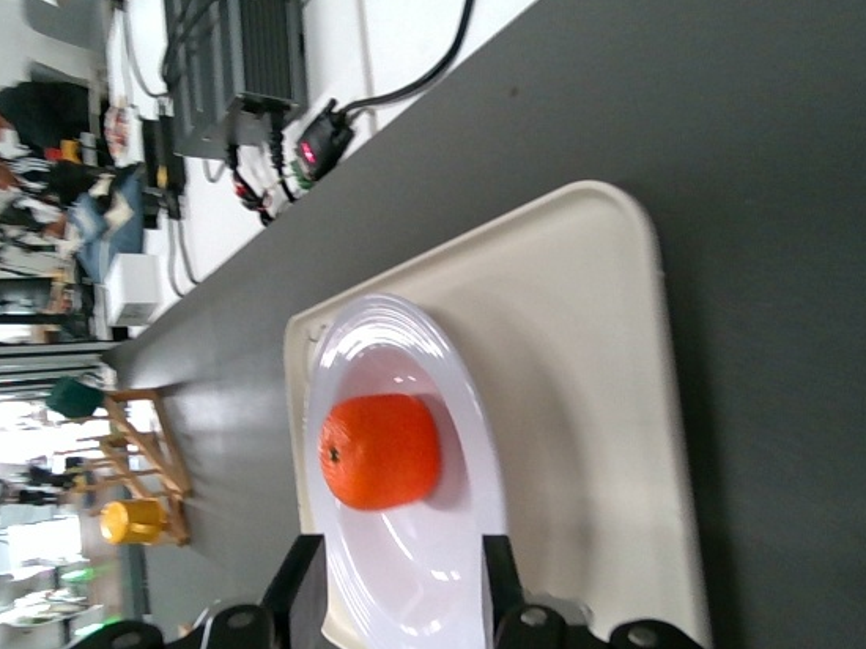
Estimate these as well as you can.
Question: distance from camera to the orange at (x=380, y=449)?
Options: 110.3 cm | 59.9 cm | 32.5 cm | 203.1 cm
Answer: 32.5 cm

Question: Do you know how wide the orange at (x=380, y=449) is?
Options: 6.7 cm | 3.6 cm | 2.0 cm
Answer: 6.7 cm

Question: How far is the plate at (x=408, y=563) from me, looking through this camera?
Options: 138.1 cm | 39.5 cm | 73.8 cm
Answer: 39.5 cm

